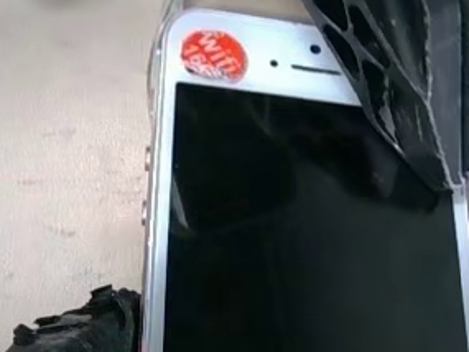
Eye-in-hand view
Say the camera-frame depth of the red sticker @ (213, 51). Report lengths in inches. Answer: The camera sees the red sticker @ (213, 51) at a depth of 4.6 inches.
